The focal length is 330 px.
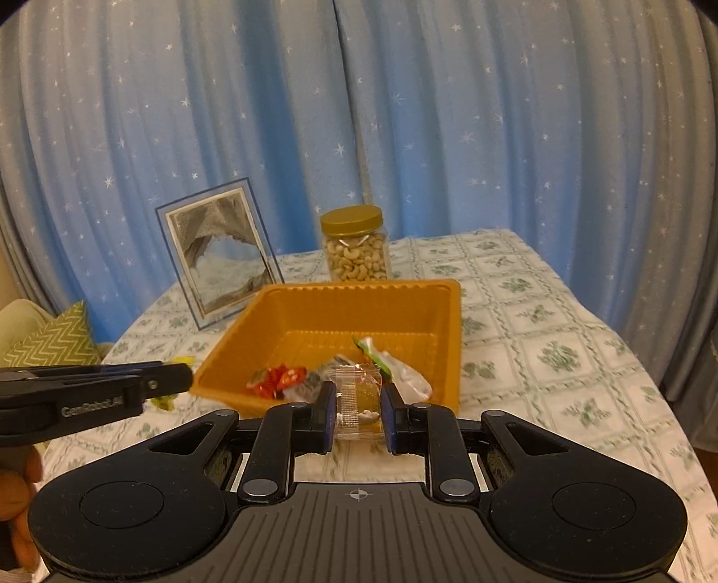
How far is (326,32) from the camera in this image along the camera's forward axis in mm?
520

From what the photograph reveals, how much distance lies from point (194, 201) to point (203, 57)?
1.456 ft

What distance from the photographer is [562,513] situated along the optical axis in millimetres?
43

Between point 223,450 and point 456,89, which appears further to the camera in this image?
point 456,89

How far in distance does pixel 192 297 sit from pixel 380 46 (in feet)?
2.11

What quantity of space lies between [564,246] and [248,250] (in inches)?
31.96

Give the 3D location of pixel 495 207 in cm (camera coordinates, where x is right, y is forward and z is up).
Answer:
(31.9, 71.1, 23.9)

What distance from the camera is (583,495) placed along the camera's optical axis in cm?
4.6

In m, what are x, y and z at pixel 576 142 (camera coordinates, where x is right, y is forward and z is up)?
(0.555, 0.643, 0.425)

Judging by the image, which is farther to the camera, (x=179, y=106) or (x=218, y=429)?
(x=179, y=106)

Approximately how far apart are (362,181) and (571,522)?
756 millimetres

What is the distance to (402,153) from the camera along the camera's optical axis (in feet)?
2.37

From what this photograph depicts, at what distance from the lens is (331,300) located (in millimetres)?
448

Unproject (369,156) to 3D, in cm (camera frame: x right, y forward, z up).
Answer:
(2.4, 68.4, 33.7)

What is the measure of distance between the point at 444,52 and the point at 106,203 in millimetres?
980

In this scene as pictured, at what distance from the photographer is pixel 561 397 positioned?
0.30 m

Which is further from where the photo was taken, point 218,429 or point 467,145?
point 467,145

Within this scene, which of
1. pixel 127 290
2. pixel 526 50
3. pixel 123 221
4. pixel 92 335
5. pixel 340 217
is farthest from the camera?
pixel 127 290

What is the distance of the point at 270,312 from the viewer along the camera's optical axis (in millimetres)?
463

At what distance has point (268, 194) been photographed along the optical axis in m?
0.78

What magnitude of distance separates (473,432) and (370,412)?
1.92 inches

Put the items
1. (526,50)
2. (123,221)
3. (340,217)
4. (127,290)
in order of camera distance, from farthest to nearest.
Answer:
(127,290)
(123,221)
(526,50)
(340,217)

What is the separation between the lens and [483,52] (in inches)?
20.28
